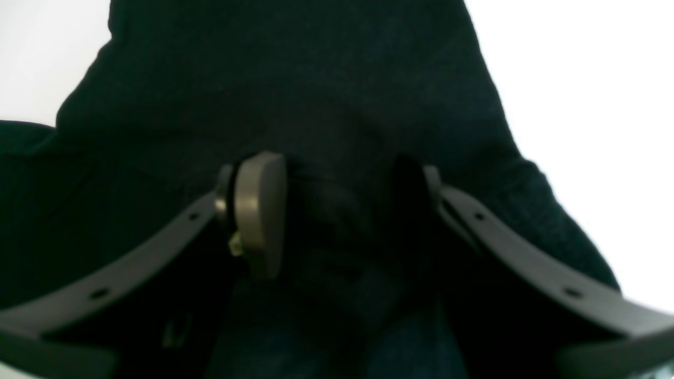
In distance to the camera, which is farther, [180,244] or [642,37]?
[642,37]

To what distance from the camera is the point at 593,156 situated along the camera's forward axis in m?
0.14

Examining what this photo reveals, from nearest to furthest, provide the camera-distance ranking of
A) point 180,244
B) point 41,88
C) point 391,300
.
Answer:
point 180,244, point 391,300, point 41,88

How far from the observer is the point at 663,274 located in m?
0.12

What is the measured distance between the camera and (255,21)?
0.465 feet

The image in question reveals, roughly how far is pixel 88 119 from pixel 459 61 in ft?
0.60

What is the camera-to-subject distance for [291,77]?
0.442 ft

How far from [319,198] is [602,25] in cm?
16.5

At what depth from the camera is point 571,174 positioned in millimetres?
138

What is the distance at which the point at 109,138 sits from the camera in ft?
0.48

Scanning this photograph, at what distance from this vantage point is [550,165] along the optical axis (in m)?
0.14

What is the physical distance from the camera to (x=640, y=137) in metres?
0.13

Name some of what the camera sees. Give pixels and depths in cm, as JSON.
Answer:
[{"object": "dark T-shirt", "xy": [316, 79], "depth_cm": 13.3}]

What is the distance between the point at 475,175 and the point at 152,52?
166 mm

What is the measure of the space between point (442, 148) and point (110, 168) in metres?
0.16

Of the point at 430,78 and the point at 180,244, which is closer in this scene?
the point at 180,244

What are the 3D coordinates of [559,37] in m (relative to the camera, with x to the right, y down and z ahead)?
(0.113, -0.078, 0.146)

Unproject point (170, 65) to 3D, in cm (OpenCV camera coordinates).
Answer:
(-8.3, -6.2, 14.3)
